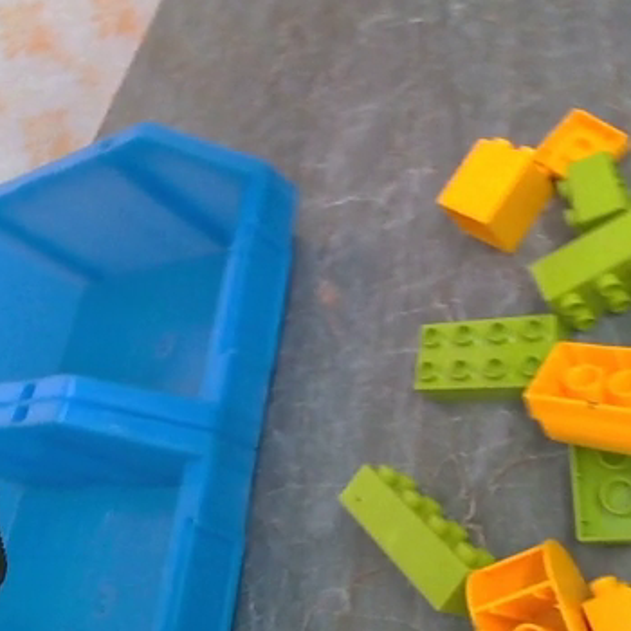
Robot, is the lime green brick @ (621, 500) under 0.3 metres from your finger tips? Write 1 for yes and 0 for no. 1
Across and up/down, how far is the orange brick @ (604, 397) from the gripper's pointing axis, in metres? Aligning the claw with the orange brick @ (604, 397) in the end effector's frame takes 0.092 metres to the right and 0.077 metres down.
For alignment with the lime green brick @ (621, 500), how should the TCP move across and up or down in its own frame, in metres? Shift 0.101 metres to the right and 0.116 metres down.
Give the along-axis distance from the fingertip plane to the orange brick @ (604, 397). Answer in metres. Roughly 0.135 metres.
